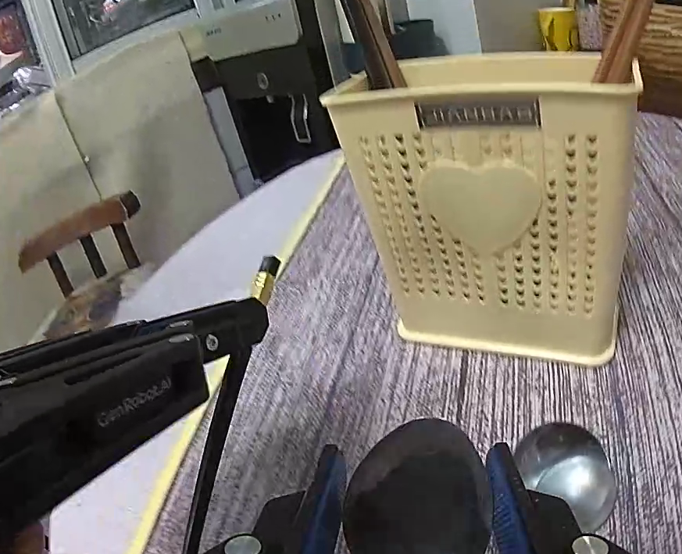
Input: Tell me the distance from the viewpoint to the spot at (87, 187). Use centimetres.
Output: 86.0
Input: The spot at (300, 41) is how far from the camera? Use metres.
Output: 0.743
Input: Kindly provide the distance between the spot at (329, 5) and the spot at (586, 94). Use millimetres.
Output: 720
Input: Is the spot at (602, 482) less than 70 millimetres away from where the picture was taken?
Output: No
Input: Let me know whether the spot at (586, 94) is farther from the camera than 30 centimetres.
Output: No
